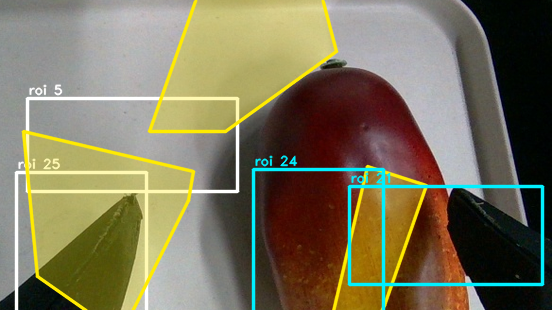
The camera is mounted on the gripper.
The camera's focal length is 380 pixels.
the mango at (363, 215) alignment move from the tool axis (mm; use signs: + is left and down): [-20, 3]
